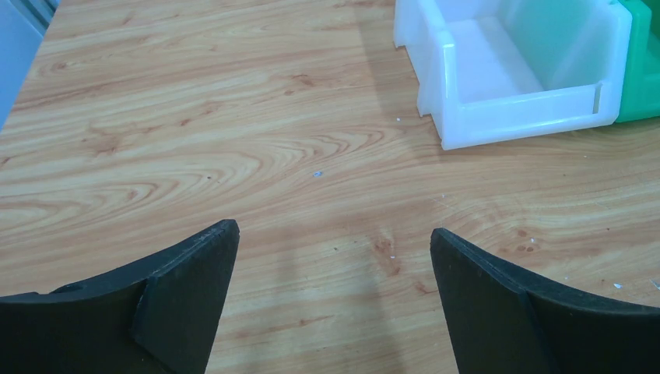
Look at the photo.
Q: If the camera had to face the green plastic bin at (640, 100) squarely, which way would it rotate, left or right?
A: right
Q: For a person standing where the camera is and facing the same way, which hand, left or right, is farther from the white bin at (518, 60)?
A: left
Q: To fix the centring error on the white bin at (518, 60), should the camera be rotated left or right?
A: right
